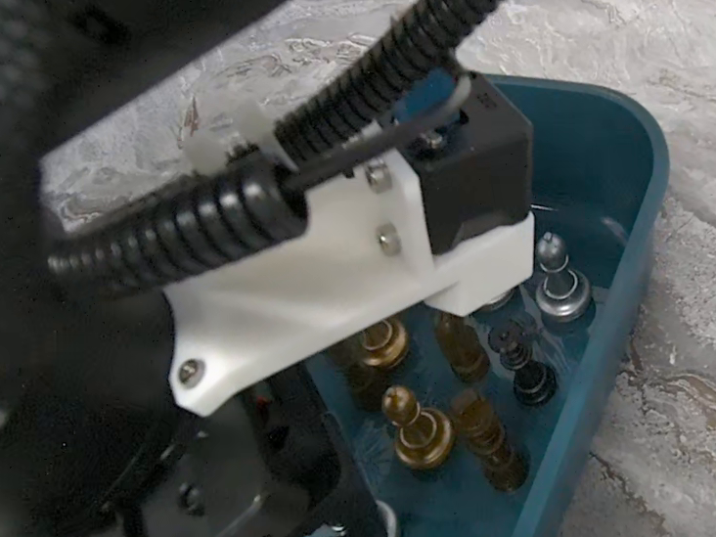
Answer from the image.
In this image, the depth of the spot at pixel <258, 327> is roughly 0.161 m.
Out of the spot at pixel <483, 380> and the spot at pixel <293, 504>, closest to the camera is the spot at pixel <293, 504>.
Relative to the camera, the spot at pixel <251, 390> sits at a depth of 0.168 m.
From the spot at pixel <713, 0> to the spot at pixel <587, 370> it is 0.298 m.
